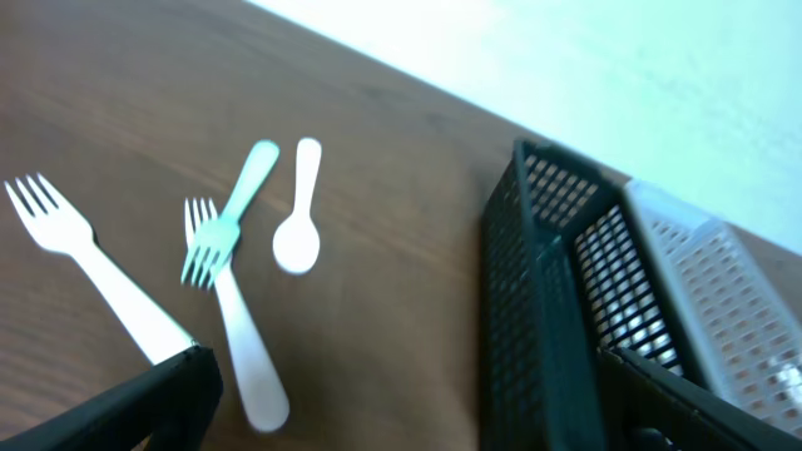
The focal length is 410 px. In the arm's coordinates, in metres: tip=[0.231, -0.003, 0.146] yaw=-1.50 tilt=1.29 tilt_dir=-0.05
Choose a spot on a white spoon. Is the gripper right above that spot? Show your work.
White spoon: pixel (296, 238)
Going straight down, the gripper lands: below the image
Gap right in the image ≈ -0.024 m
Gap up in the image ≈ 0.166 m
Image right, in the arm's axes = (cos(yaw), sin(yaw)) = (cos(-1.50), sin(-1.50)) = (0.071, -0.997)
Image up, in the arm's axes = (-sin(yaw), cos(yaw)) = (0.997, 0.071)
Move = gap right × image right + gap up × image up = -0.024 × (0.071, -0.997) + 0.166 × (0.997, 0.071) = (0.164, 0.036) m
Target = tip + move = (0.231, -0.003) + (0.164, 0.036) = (0.395, 0.033) m
Distance to move = √(0.164² + 0.036²) = 0.168 m
Lined up (within 0.02 m)? 0.168 ≥ 0.02, so no
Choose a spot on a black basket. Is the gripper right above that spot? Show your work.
Black basket: pixel (574, 298)
Going straight down, the gripper lands: below the image
Gap right in the image ≈ 0.239 m
Gap up in the image ≈ 0.189 m
Image right, in the arm's axes = (cos(yaw), sin(yaw)) = (cos(-1.50), sin(-1.50)) = (0.071, -0.997)
Image up, in the arm's axes = (-sin(yaw), cos(yaw)) = (0.997, 0.071)
Move = gap right × image right + gap up × image up = 0.239 × (0.071, -0.997) + 0.189 × (0.997, 0.071) = (0.205, -0.225) m
Target = tip + move = (0.231, -0.003) + (0.205, -0.225) = (0.436, -0.228) m
Distance to move = √(0.205² + (-0.225)²) = 0.304 m
Lined up (within 0.02 m)? 0.304 ≥ 0.02, so no
